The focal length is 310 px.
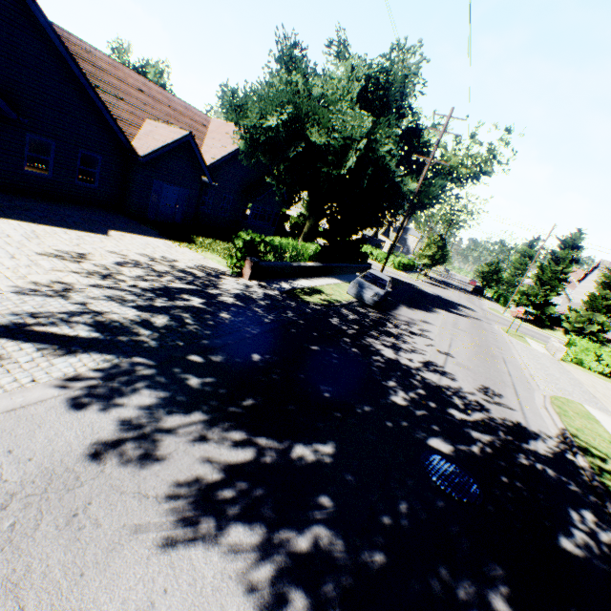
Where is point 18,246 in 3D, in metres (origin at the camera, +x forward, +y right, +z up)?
(8.51, -7.99, 1.64)

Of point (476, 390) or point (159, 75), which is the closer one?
point (476, 390)

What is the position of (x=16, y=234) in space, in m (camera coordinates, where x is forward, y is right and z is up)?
(9.26, -8.75, 2.16)

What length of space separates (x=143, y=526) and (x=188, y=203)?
19649mm

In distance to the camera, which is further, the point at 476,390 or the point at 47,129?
the point at 47,129

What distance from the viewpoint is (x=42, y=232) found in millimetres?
10141

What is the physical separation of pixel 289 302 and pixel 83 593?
398 inches

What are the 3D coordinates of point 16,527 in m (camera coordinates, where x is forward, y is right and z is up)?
(2.88, -2.72, -2.09)

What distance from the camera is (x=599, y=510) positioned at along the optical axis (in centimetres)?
648

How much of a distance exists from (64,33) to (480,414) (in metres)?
25.7

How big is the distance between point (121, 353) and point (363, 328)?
894 cm

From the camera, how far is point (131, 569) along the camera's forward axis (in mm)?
2883

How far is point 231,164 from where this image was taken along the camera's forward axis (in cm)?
2286

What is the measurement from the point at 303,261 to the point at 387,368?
34.3 ft

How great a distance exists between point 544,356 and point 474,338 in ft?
21.9

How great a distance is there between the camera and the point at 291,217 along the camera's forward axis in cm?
3225

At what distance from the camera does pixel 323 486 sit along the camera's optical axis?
454 centimetres

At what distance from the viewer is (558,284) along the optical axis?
36.1 m

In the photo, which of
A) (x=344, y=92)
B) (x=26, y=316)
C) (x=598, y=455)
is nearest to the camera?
(x=26, y=316)

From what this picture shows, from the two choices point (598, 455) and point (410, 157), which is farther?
point (410, 157)

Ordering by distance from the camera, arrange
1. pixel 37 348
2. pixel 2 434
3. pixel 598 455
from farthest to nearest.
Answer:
pixel 598 455, pixel 37 348, pixel 2 434

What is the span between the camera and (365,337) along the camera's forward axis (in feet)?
38.0

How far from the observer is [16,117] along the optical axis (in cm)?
1125
